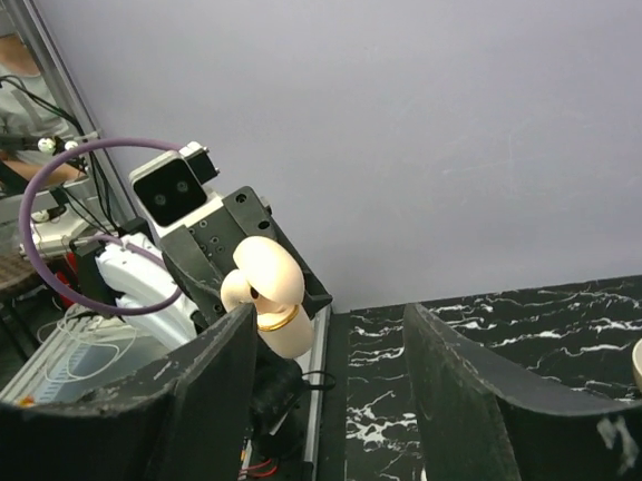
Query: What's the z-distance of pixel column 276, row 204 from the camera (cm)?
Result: 74.0 cm from the camera.
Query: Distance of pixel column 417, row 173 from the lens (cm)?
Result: Roughly 68.6 cm from the viewpoint.
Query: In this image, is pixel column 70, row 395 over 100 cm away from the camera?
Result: no
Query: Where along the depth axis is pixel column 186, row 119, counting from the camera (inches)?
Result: About 27.0 in.
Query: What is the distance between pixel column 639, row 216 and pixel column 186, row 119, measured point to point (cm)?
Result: Around 73.4 cm.
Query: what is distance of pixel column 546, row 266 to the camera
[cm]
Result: I'd say 74.1 cm.
